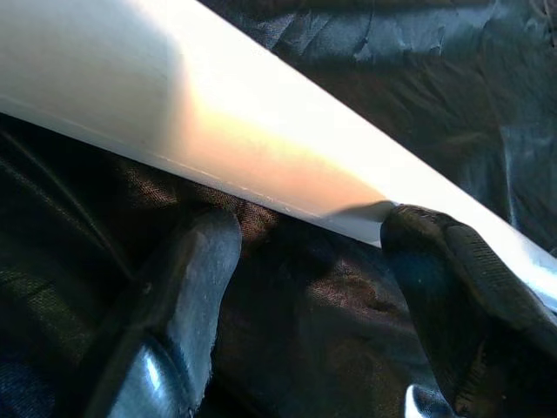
the leg seen at 260,131 range from camera:
0.08 m.
distance from camera to pixel 372,215:
0.10 m.
distance camera to pixel 63,269:
0.09 m.
pixel 263,51 depth from viewpoint:
0.08 m.
estimated depth of pixel 65,144:
0.09 m.
straight-line distance pixel 220,224 to pixel 164,117:
0.03 m.
point-to-point distance pixel 231,80–pixel 372,215:
0.06 m.
